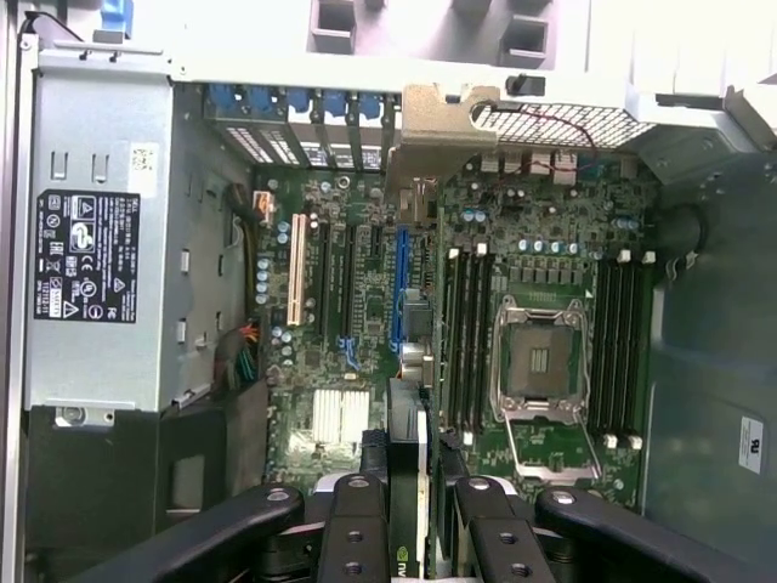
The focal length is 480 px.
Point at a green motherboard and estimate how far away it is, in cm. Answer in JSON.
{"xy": [366, 402], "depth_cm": 38.0}
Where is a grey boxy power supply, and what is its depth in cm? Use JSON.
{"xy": [91, 279], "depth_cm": 23.4}
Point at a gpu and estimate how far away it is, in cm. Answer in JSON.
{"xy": [409, 425], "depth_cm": 13.7}
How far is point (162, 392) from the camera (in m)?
0.24
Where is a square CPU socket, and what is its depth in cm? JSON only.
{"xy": [534, 366], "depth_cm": 38.5}
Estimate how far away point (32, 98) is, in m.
0.23
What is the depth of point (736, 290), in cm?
29.6
